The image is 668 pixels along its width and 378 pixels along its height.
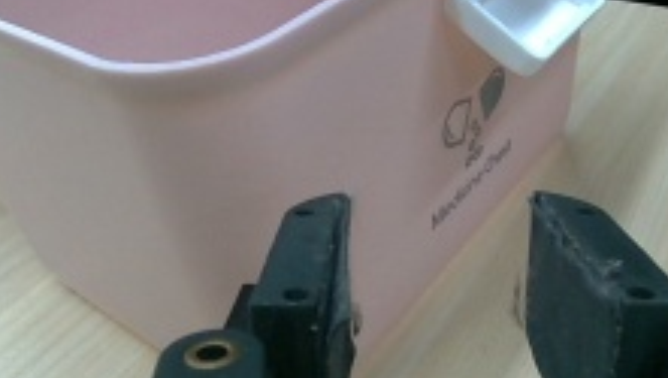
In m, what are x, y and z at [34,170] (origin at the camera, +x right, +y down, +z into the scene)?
(-0.086, -0.005, 0.197)

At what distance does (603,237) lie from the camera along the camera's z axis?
8.4 centimetres

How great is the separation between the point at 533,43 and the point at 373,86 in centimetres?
4.4

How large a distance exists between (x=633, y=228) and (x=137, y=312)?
0.19m

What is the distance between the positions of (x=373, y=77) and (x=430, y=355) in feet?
0.35

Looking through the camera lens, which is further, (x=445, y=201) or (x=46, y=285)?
(x=46, y=285)

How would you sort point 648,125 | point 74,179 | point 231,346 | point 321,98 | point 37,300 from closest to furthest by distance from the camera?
1. point 231,346
2. point 321,98
3. point 74,179
4. point 37,300
5. point 648,125

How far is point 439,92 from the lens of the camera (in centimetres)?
18.9

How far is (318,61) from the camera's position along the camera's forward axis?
0.14m

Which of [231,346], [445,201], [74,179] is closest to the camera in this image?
[231,346]

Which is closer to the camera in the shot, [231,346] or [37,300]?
[231,346]

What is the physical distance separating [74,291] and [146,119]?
160mm

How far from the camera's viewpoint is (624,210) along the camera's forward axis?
26.6 cm

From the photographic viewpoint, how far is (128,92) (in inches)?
5.02

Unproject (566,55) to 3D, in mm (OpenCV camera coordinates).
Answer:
(101, -57, 277)

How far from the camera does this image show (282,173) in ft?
0.49

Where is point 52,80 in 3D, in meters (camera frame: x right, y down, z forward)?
(-0.057, -0.022, 0.140)

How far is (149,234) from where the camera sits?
16.6cm

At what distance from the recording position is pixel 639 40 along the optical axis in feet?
1.24

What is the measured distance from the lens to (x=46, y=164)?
0.19 metres

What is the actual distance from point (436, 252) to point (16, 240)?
0.613 feet

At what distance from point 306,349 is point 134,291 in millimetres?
145

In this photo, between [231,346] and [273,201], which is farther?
[273,201]
